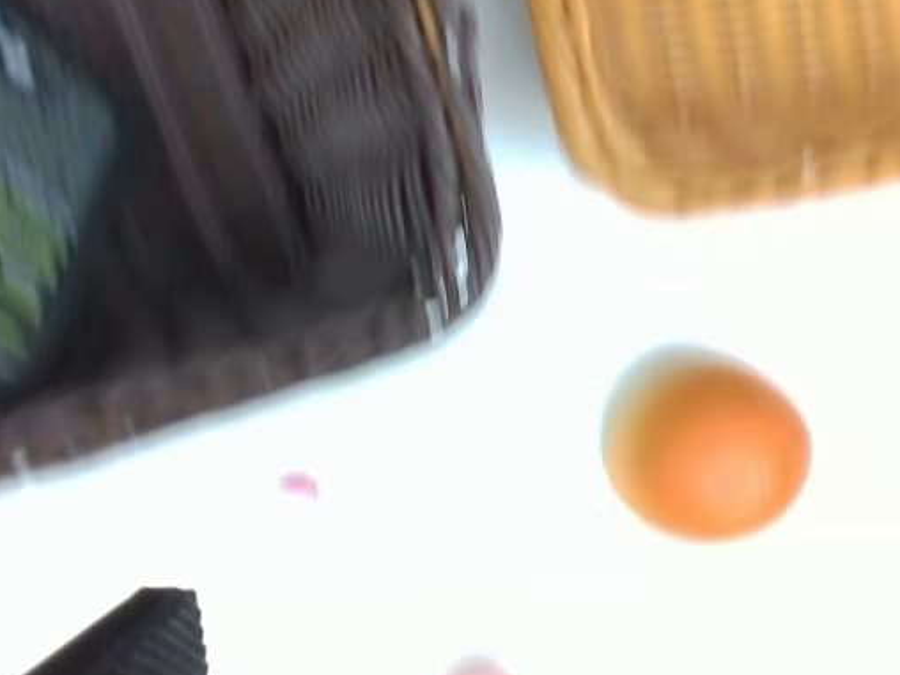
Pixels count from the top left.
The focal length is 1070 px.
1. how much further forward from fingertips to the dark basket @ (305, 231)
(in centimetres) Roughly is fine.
~21 cm.
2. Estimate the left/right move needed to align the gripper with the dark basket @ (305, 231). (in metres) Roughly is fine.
Left 0.07 m.
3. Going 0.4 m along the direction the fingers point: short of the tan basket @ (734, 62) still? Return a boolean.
False
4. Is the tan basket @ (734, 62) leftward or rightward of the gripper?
Right.
